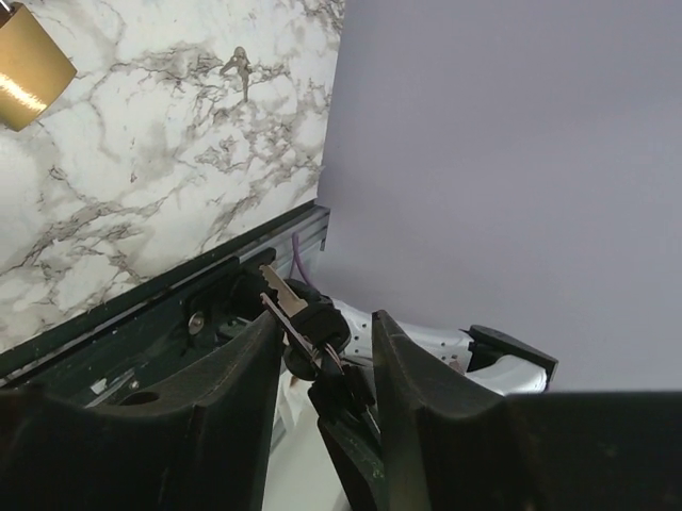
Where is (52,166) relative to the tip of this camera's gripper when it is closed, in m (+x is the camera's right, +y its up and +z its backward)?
(-0.198, 0.085, -0.140)

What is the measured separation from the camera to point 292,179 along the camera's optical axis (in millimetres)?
650

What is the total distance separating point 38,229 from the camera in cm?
29.4

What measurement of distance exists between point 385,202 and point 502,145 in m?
0.218

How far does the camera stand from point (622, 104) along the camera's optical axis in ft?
1.917

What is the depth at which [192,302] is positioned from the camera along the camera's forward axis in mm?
489

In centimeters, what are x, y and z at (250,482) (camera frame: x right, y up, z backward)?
(-2.2, -5.2, -9.7)

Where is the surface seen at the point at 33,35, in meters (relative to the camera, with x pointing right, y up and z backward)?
(-0.180, 0.130, -0.239)

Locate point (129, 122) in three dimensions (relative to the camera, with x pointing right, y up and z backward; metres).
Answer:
(-0.175, 0.112, -0.337)

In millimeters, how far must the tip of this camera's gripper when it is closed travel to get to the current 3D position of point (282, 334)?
17

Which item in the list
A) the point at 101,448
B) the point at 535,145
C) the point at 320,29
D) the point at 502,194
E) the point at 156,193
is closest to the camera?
the point at 101,448

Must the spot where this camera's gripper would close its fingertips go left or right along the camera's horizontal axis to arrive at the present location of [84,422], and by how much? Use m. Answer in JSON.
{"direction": "left", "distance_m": 0.019}

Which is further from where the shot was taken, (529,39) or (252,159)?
(529,39)

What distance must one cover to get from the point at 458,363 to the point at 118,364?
0.397 meters

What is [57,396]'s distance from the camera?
1.164 feet

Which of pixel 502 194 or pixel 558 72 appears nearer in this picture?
pixel 558 72

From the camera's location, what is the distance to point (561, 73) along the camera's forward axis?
600 mm

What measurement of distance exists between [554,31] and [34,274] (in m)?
0.686

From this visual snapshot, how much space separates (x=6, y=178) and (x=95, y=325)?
154 mm

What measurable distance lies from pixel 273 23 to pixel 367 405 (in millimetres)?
473

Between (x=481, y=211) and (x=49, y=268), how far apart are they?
608 mm

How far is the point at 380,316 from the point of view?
130 millimetres

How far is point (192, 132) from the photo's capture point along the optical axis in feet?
1.345

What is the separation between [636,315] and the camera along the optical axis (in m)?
0.670

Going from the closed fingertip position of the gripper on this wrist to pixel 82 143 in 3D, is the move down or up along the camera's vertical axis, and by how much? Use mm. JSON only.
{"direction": "up", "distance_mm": 106}

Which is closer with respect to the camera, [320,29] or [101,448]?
[101,448]

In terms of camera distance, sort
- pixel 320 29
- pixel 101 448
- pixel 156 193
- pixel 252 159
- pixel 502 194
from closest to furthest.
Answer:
pixel 101 448 → pixel 156 193 → pixel 252 159 → pixel 320 29 → pixel 502 194
